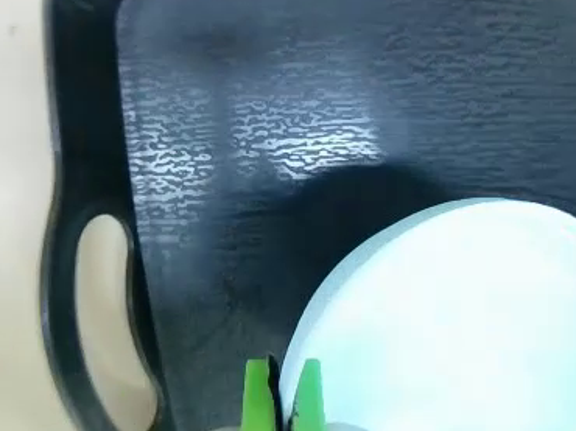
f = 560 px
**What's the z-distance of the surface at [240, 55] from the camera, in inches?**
It's about 7.5 inches away.

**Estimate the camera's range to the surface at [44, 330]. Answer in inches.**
Looks like 6.4 inches.

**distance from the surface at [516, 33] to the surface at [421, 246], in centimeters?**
Around 10.7 centimeters.

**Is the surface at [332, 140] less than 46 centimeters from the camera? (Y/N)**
Y

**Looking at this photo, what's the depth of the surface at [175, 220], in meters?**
Maybe 0.197 meters.

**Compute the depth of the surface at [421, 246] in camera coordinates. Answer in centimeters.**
The depth is 15.3 centimeters.

